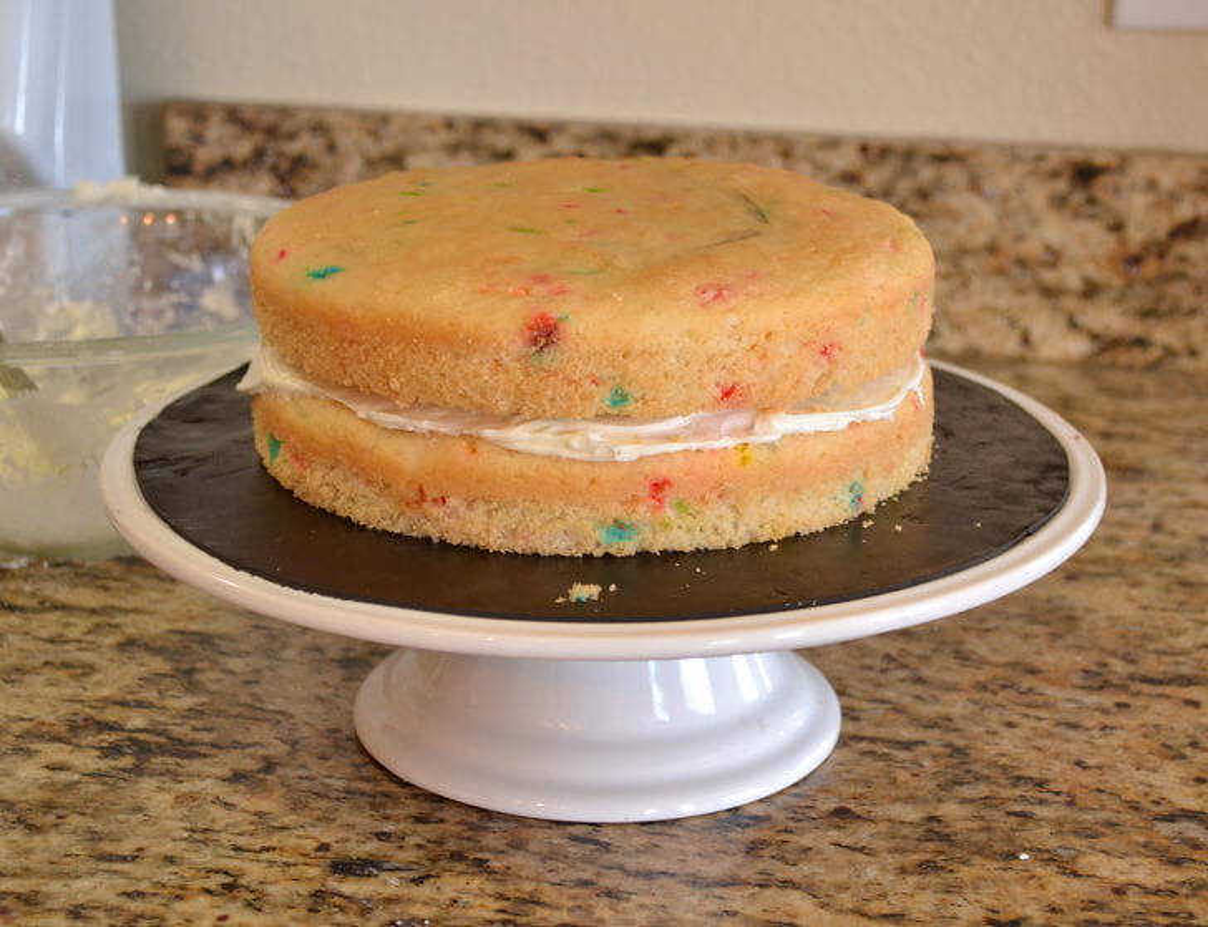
Of the white pedestal cake stand at (608,672) and the cake stand rim at (623,634), nearest the camera position is the cake stand rim.
As for the white frosting layer at (608,428) and the spot at pixel (236,657), the farther away is the spot at pixel (236,657).
Looking through the camera, the cake at (591,352) is about 65.7cm away.
The distance between the lens and the spot at pixel (777,476) is 68.7cm.
The distance between the lens and the spot at pixel (146,495) is 70.8cm.
The spot at pixel (780,211) is at a depth of 74.6cm.
